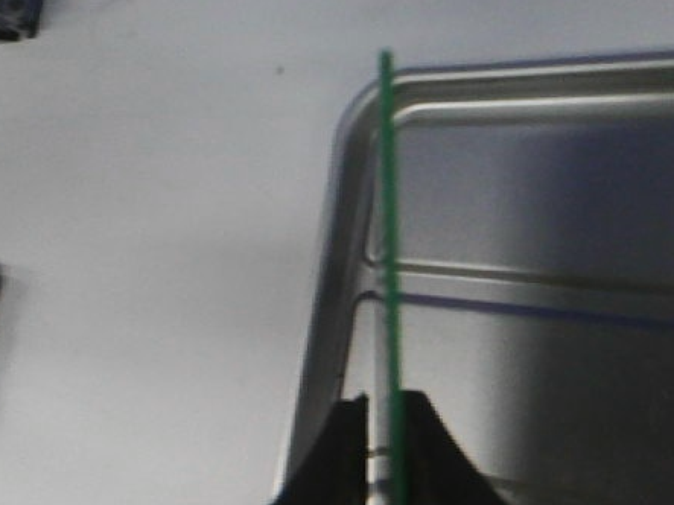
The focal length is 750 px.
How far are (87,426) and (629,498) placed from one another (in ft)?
0.502

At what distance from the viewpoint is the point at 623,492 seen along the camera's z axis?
0.485 feet

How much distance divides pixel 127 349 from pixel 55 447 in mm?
38

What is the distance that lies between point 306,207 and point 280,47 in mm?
51

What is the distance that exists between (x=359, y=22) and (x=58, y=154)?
0.116 metres

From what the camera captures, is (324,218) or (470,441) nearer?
(470,441)

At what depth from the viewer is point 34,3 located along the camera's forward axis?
10.90 inches

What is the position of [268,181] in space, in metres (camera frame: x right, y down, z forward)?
(-0.019, -0.020, 0.212)

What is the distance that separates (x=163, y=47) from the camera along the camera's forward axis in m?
0.244

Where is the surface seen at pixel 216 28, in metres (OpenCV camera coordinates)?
(-0.037, -0.070, 0.235)

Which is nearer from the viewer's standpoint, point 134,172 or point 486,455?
point 486,455

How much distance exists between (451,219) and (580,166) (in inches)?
1.26

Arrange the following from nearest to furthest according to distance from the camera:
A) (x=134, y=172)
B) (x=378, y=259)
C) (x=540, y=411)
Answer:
(x=540, y=411), (x=378, y=259), (x=134, y=172)

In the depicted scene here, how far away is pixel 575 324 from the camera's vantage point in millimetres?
159

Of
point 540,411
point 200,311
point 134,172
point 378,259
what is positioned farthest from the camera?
point 134,172

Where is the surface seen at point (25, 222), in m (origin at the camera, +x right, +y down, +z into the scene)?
(-0.105, -0.010, 0.259)

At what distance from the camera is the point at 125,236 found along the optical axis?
23.5 cm

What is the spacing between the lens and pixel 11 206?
265mm

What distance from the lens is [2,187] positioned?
269 millimetres

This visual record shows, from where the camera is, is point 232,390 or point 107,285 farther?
point 107,285

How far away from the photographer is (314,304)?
18.5 cm

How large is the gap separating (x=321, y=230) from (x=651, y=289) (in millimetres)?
80

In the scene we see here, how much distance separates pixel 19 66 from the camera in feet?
0.915
